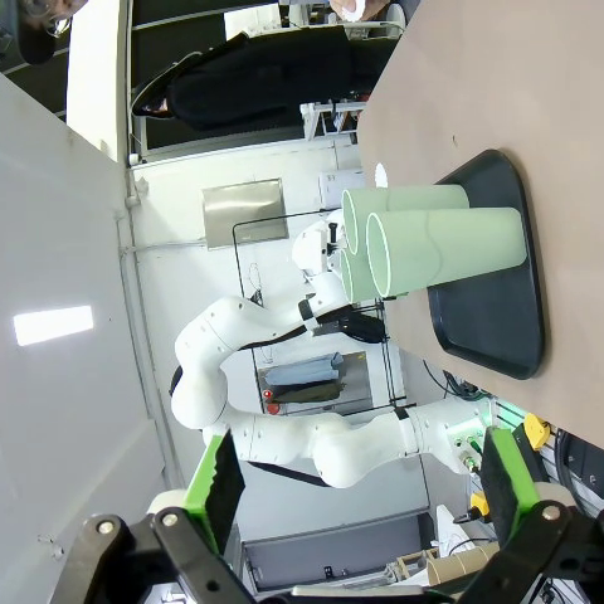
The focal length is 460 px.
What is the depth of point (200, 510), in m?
0.111
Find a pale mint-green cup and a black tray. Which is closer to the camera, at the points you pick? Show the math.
Pale mint-green cup: at (419, 248), depth ≈ 42.1 cm
Black tray: at (487, 315), depth ≈ 58.3 cm
Comparison: 42.1 < 58.3
Closer to the camera: pale mint-green cup
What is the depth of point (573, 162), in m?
0.354
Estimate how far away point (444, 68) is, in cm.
55.5
